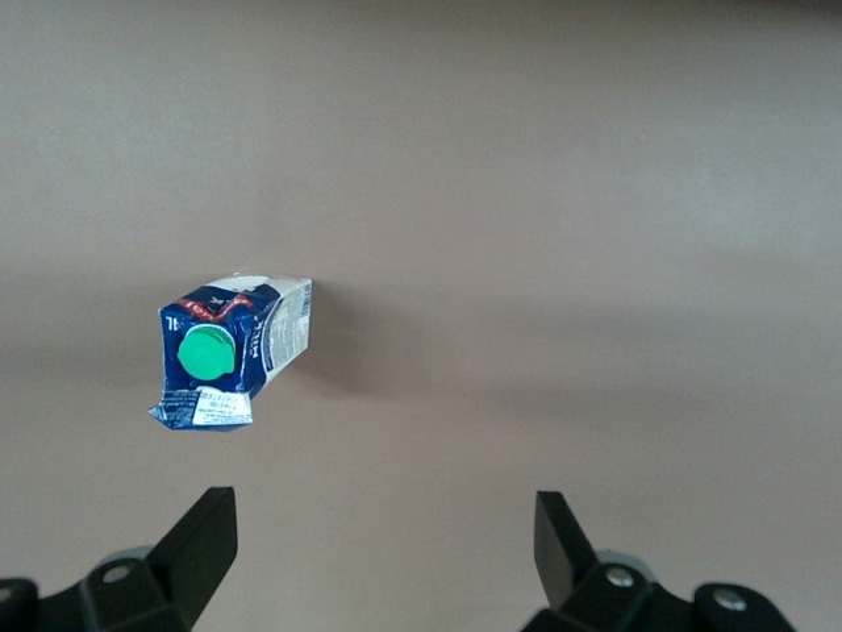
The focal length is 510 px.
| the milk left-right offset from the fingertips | Left: 4 inches. |
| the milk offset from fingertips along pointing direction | 6 inches. |
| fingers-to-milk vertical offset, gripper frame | Up: 1 inch. |
